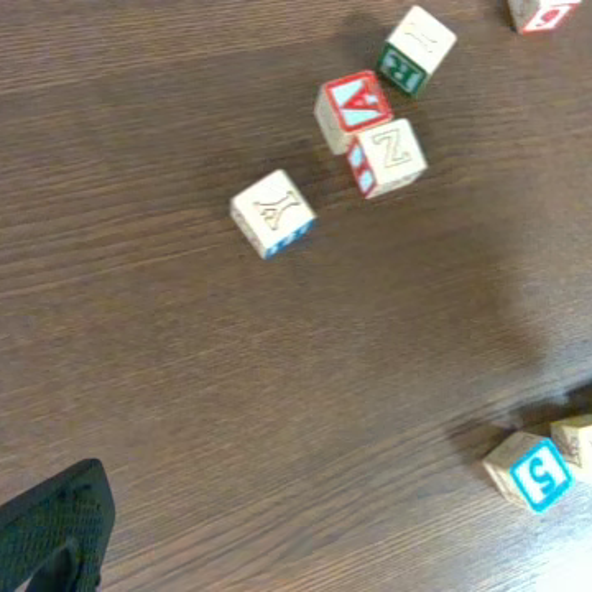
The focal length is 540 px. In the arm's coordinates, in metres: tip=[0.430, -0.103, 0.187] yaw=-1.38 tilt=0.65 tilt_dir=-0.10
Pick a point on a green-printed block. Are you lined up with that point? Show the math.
Green-printed block: at (395, 66)
Where the gripper would land if lowered vertically: (284, 417)
Offset right in the image ≈ 0.054 m
Offset up in the image ≈ 0.197 m
Image right, in the arm's axes = (cos(yaw), sin(yaw)) = (cos(-1.38), sin(-1.38)) = (0.190, -0.982)
Image up, in the arm's axes = (-sin(yaw), cos(yaw)) = (0.982, 0.190)
Move = offset right × image right + offset up × image up = 0.054 × (0.190, -0.982) + 0.197 × (0.982, 0.190) = (0.204, -0.016) m
Goal = tip + move = (0.430, -0.103) + (0.204, -0.016) = (0.634, -0.119) m
Length of the move = √(0.204² + (-0.016)²) = 0.205 m
Lined up (within 0.02 m)? 0.205 ≥ 0.02, so no
